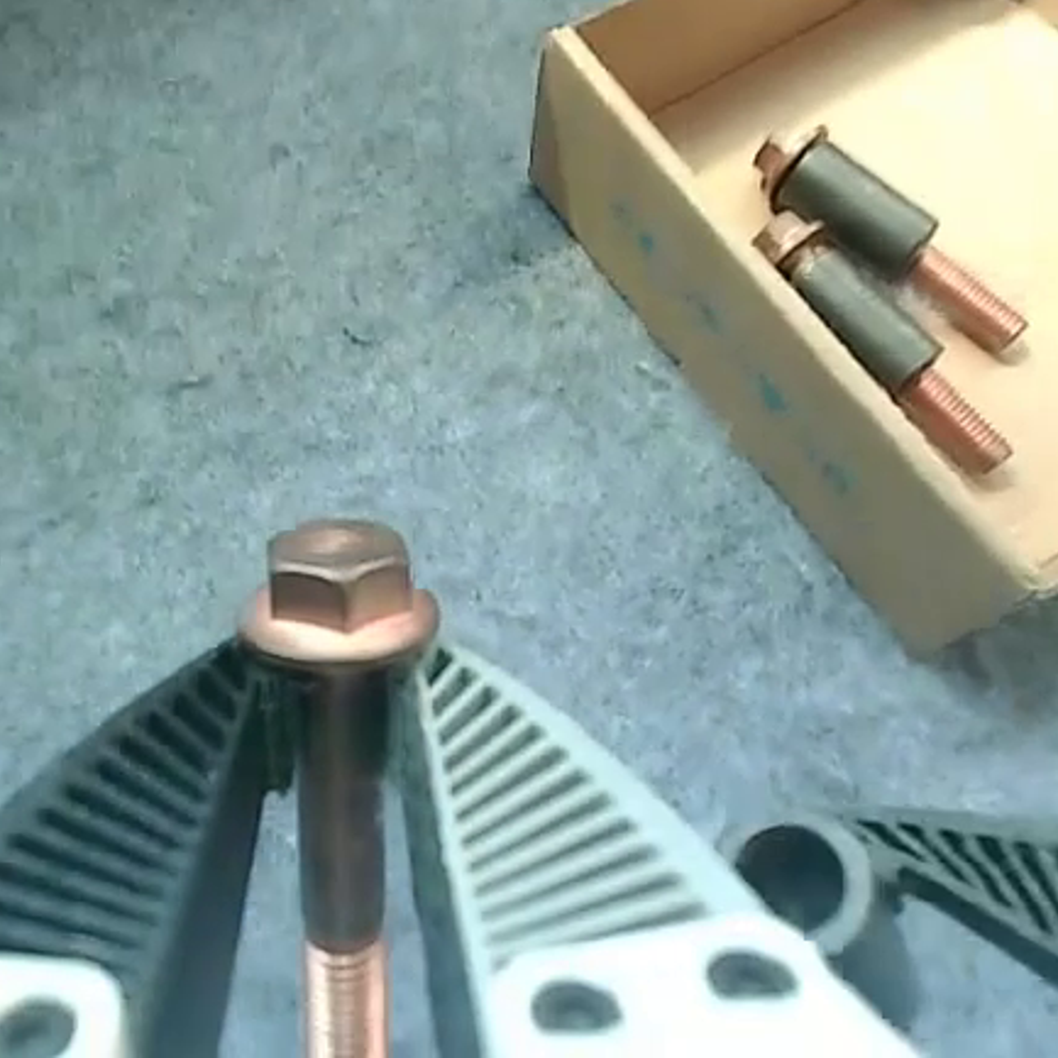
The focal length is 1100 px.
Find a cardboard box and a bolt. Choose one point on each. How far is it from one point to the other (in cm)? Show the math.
Cardboard box: pixel (963, 25), depth ~ 30.1 cm
Bolt: pixel (893, 348), depth ~ 24.9 cm
Gap in the image plane ~ 10.3 cm
Depth gap = 30.1 - 24.9 = 5.2 cm
Distance = sqrt(gap in the image plane**2 + depth gap**2) = sqrt(10.3**2 + 5.2**2) = 11.5 cm
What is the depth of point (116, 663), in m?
0.251
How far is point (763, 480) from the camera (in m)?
0.257
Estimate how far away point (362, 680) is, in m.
0.109
